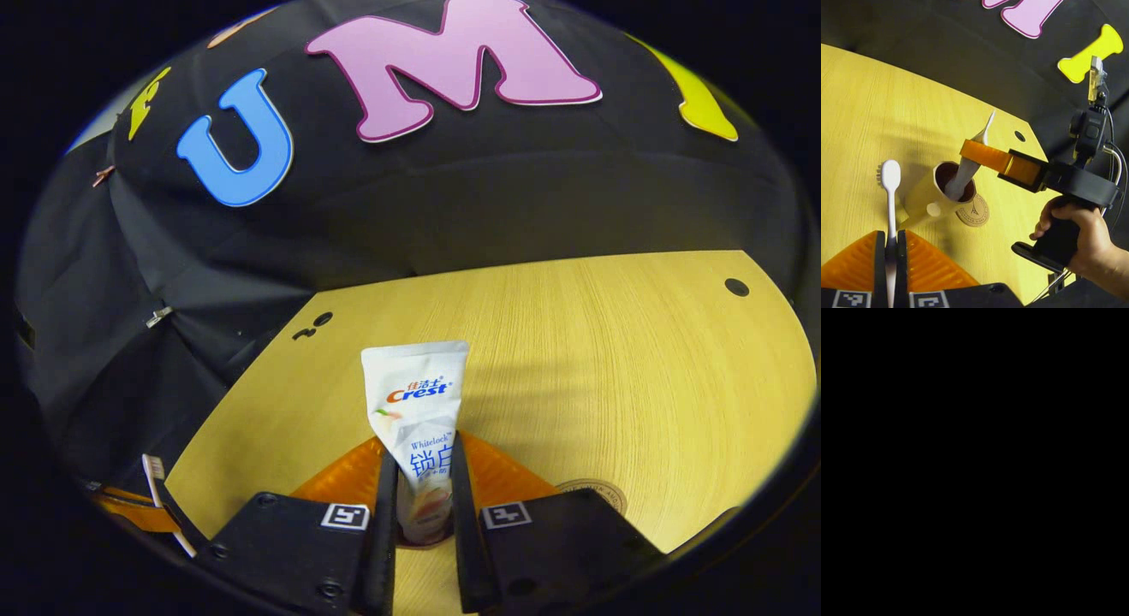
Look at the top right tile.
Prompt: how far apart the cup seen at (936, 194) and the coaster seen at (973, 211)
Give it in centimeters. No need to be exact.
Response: Roughly 17 centimeters in a straight line.

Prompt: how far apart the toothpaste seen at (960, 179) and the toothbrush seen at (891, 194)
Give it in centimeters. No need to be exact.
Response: Roughly 16 centimeters in a straight line.

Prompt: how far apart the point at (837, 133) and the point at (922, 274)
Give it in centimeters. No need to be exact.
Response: Roughly 34 centimeters in a straight line.

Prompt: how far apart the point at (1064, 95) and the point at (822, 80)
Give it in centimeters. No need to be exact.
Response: Roughly 84 centimeters in a straight line.

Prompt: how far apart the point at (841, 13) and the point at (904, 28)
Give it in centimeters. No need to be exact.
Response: Roughly 17 centimeters in a straight line.

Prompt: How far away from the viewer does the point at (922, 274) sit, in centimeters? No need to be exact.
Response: Looks like 9 centimeters.

